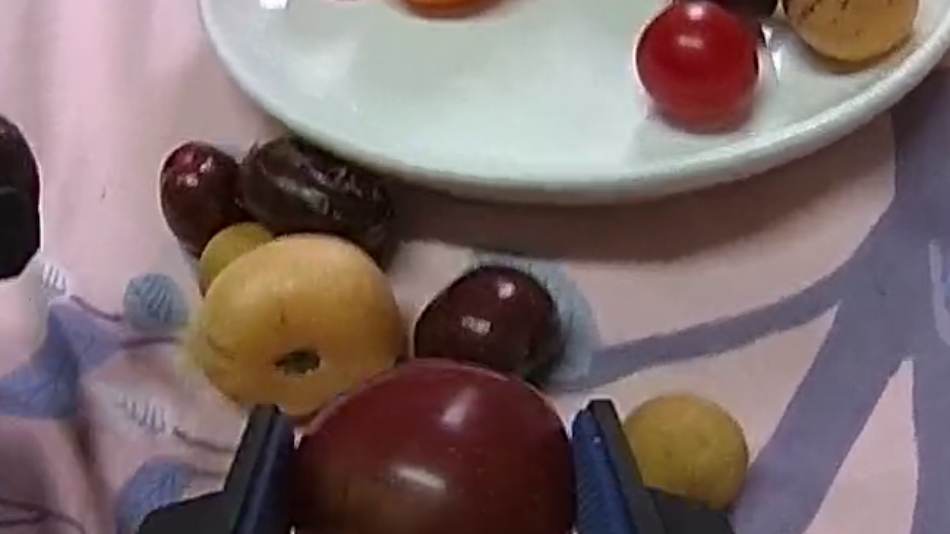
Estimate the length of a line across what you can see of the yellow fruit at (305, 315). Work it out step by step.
Actual size ≈ 4.6 cm
Endpoints: (207, 378), (379, 269)
Size in the image = √((379 - 207)² + (378 - 269)²) = 204 px
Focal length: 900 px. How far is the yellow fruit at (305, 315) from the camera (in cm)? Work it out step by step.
Distance from the camera = focal length × actual size / size in the image = 900 × 4.6 / 204 = 20.3 cm
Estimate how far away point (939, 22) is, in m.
0.22
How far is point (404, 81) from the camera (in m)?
0.28
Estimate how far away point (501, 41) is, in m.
0.28
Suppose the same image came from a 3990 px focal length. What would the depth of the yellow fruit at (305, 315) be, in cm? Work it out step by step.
Distance from the camera = focal length × actual size / size in the image = 3990 × 4.6 / 204 = 90.0 cm
